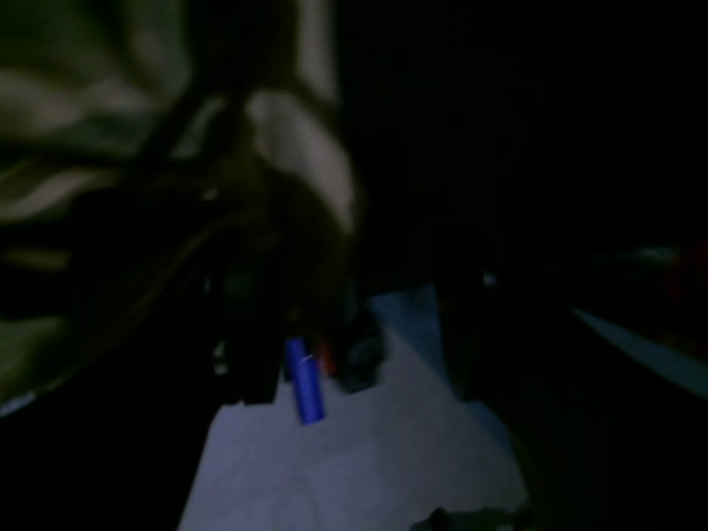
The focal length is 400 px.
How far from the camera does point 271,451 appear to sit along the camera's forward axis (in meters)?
1.08

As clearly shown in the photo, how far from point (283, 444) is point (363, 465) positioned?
299 mm

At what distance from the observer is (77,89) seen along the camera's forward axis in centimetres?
13.3

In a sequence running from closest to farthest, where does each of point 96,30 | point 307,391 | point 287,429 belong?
point 96,30, point 307,391, point 287,429

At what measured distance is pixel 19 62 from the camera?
12.5 cm

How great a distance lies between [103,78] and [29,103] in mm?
24

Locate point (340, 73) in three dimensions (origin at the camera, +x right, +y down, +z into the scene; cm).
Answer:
(-0.6, -7.9, 16.7)

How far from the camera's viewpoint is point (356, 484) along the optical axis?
1244 millimetres

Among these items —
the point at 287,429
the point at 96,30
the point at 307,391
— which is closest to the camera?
the point at 96,30

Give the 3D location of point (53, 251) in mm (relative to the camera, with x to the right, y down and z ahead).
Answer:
(-107, -5, 144)

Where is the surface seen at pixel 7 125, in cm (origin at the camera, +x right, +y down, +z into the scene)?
(-11.0, -4.5, 12.8)

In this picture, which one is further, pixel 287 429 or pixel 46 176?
pixel 287 429

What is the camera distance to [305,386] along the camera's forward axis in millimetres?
269

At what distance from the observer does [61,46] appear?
12.8 centimetres

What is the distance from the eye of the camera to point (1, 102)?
0.13 meters

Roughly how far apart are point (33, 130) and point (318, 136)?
9.4 cm

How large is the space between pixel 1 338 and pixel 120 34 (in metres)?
0.11

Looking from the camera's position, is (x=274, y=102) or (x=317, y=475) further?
(x=317, y=475)

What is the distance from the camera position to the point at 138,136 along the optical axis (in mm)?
145

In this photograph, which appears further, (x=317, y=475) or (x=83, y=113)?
(x=317, y=475)

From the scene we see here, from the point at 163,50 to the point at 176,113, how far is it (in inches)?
0.82

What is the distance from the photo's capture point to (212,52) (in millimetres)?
147
